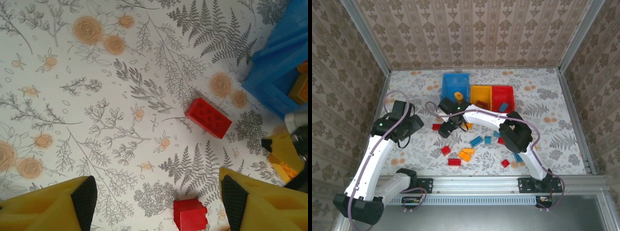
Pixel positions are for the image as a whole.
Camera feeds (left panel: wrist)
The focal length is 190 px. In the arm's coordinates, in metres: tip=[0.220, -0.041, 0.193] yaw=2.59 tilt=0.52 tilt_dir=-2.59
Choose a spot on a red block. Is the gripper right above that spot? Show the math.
Red block: at (207, 116)
Where the gripper would land: (126, 141)
Error right in the picture ≈ 0.117 m
Error up in the picture ≈ 0.033 m
Picture right, in the arm's axes = (cos(yaw), sin(yaw)) = (cos(2.59), sin(2.59)) = (-0.852, 0.524)
Picture up, in the arm's axes = (-sin(yaw), cos(yaw)) = (-0.524, -0.852)
Move = error right * picture right + error up * picture up = 0.117 * (-0.852, 0.524) + 0.033 * (-0.524, -0.852) = (-0.117, 0.033) m
Goal = tip + move = (0.220, -0.041) + (-0.117, 0.033) = (0.103, -0.008) m
Distance to move = sqrt((-0.117)^2 + 0.033^2) = 0.122 m
Lined up (within 0.02 m)? 0.122 >= 0.02, so no
